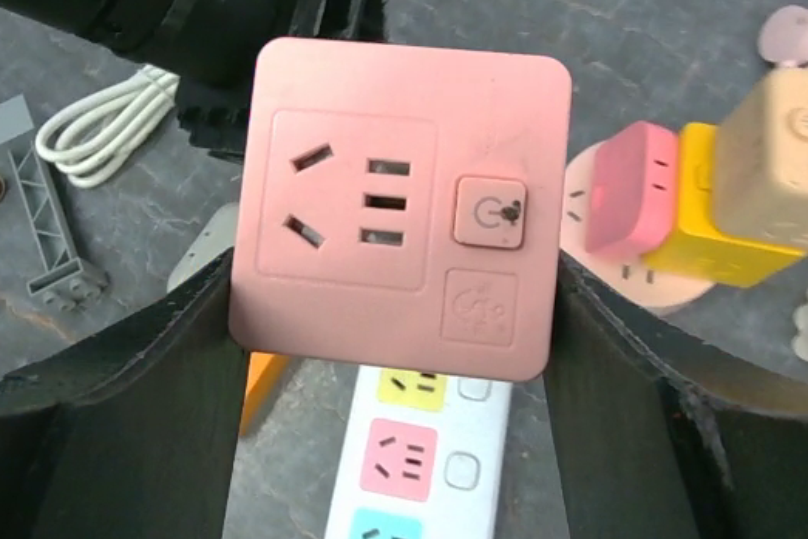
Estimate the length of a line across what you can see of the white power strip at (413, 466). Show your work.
Physical size ≈ 7.7 cm
Opposite edges: (342, 458), (500, 477)
Size in pixels = √((500 - 342)² + (477 - 458)²) = 159 px
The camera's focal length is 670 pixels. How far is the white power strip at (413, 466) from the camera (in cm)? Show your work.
Distance = focal length × physical size / size in pixels = 670 × 7.7 / 159 = 32.4 cm
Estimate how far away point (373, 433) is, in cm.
33.1
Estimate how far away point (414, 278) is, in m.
0.120
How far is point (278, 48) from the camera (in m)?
0.124
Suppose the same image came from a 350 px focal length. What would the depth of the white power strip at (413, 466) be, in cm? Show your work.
Distance = focal length × physical size / size in pixels = 350 × 7.7 / 159 = 16.9 cm
